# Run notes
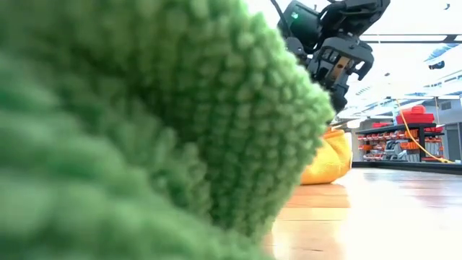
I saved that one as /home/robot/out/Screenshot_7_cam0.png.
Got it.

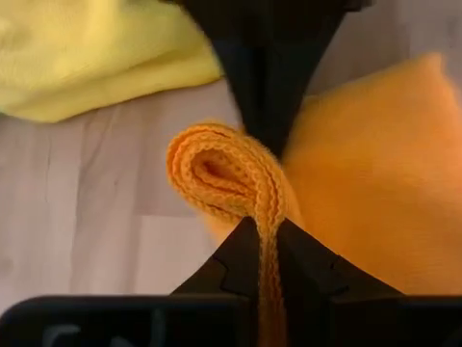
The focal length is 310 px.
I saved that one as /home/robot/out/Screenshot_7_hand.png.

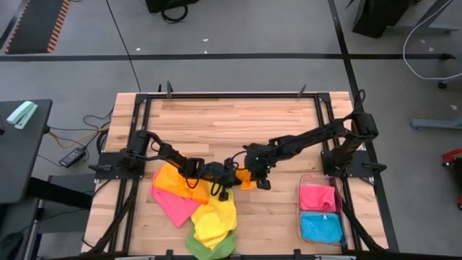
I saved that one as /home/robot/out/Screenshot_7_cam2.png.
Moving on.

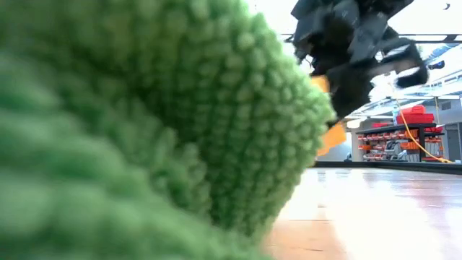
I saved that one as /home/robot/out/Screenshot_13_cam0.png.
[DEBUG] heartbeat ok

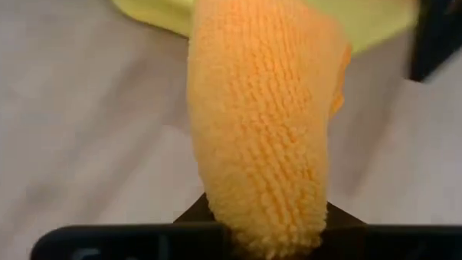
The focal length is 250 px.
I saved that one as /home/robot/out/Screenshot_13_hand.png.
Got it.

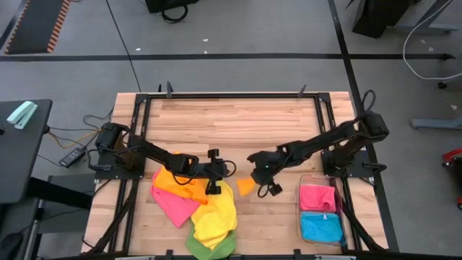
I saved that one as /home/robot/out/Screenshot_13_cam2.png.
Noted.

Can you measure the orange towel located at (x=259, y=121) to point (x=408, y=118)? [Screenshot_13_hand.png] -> 0.169 meters
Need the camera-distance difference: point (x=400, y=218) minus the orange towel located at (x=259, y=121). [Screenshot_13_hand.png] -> 0.097 meters
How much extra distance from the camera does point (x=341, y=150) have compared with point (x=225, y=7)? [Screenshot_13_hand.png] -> 0.101 meters
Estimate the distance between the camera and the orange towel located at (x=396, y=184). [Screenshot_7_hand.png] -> 0.122 meters
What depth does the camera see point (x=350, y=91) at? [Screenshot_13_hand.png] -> 0.184 meters
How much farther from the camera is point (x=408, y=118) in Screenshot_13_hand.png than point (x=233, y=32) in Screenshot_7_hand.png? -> 0.066 meters
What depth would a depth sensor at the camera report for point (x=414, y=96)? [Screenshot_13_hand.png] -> 0.184 meters
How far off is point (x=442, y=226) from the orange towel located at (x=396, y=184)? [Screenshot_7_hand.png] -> 0.022 meters
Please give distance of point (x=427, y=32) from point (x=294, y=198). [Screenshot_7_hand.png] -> 0.097 meters
